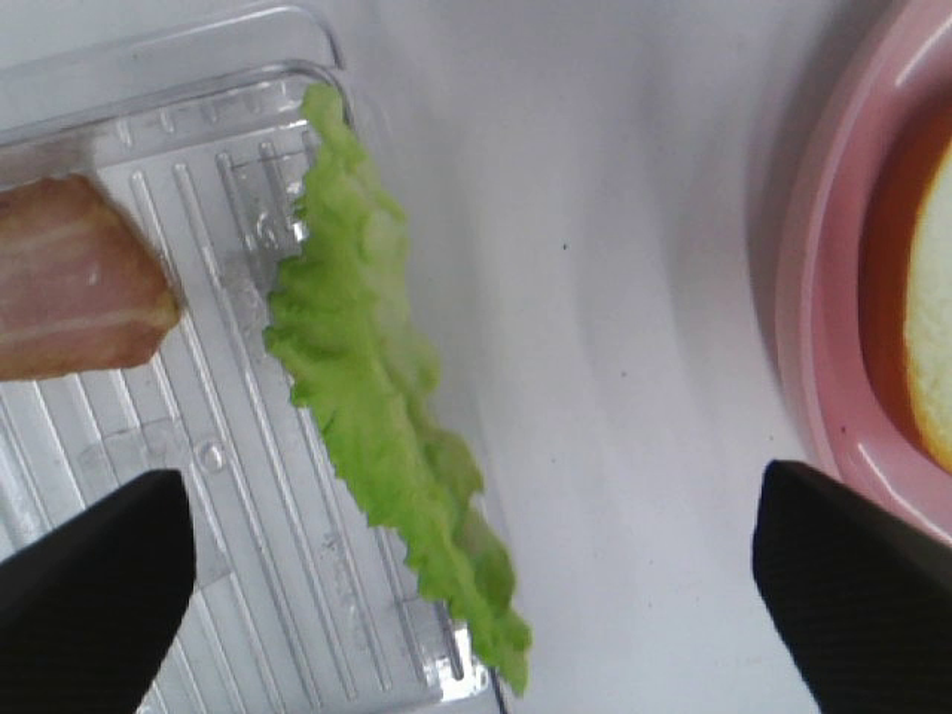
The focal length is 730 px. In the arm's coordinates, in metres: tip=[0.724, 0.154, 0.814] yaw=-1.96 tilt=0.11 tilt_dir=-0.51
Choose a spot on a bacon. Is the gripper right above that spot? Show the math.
Bacon: at (87, 301)
Spot straight below the gripper: (463, 357)
Offset right in the image ≈ -0.097 m
Offset up in the image ≈ 0.016 m
Image right, in the arm's axes = (cos(yaw), sin(yaw)) = (cos(-1.96), sin(-1.96)) = (-0.379, -0.925)
Image up, in the arm's axes = (-sin(yaw), cos(yaw)) = (0.925, -0.379)
Move = offset right × image right + offset up × image up = -0.097 × (-0.379, -0.925) + 0.016 × (0.925, -0.379) = (0.052, 0.084) m
Goal = tip + move = (0.724, 0.154) + (0.052, 0.084) = (0.776, 0.238) m
Distance to move = √(0.052² + 0.084²) = 0.099 m
Lined up (within 0.02 m)? 0.099 ≥ 0.02, so no
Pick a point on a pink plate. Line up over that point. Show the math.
Pink plate: at (900, 67)
Spot straight below the gripper: (463, 357)
Offset right in the image ≈ 0.106 m
Offset up in the image ≈ 0.078 m
Image right, in the arm's axes = (cos(yaw), sin(yaw)) = (cos(-1.96), sin(-1.96)) = (-0.379, -0.925)
Image up, in the arm's axes = (-sin(yaw), cos(yaw)) = (0.925, -0.379)
Move = offset right × image right + offset up × image up = 0.106 × (-0.379, -0.925) + 0.078 × (0.925, -0.379) = (0.032, -0.128) m
Goal = tip + move = (0.724, 0.154) + (0.032, -0.128) = (0.756, 0.026) m
Distance to move = √(0.032² + (-0.128)²) = 0.132 m
Lined up before moving (within 0.02 m)? 0.132 ≥ 0.02, so no
